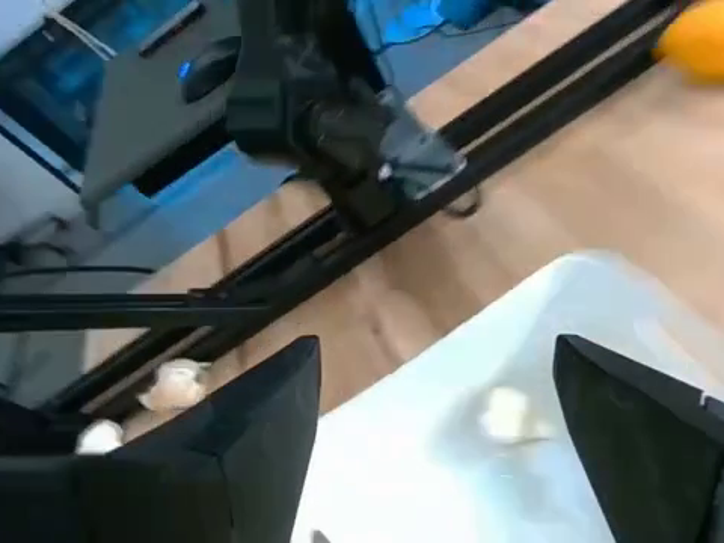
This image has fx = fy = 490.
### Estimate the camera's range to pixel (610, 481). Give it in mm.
81 mm

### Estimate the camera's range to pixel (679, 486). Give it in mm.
63 mm

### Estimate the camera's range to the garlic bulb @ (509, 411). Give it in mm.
257 mm

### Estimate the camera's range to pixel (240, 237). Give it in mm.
549 mm

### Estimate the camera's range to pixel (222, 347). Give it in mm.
443 mm

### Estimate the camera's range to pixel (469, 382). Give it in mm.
266 mm

